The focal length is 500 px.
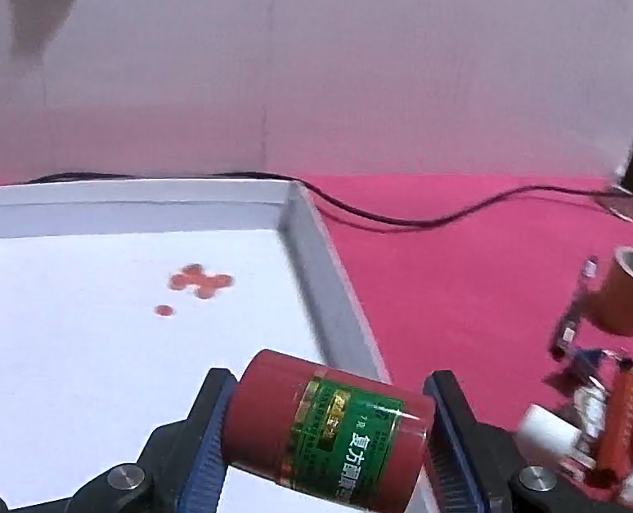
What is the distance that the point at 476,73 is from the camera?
0.452m

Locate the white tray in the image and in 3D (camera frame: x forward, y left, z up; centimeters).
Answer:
[280, 288], at (32.6, 2.3, -2.1)

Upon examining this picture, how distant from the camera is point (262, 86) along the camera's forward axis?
1.359ft

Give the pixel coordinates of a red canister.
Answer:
(331,437)

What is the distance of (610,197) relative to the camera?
476mm

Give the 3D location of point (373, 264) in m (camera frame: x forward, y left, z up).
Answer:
(0.361, -0.041, -0.006)

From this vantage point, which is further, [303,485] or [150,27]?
[150,27]

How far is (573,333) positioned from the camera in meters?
0.309

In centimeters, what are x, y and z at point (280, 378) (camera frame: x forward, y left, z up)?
(9.9, 0.7, -2.5)

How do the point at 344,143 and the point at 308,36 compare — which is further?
the point at 344,143

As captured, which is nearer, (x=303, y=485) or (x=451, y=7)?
(x=303, y=485)

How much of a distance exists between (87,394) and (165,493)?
0.623 ft

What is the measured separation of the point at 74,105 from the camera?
37.9 cm

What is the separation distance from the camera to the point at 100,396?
23.5 cm

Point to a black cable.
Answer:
(424, 223)

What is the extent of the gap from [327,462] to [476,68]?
44.9 centimetres

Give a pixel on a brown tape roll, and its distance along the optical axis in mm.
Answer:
(630, 290), 303 mm

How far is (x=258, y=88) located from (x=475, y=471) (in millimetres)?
391

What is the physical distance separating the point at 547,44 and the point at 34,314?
1.688ft

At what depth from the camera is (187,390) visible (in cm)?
24.8

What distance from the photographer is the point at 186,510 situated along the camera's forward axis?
72mm
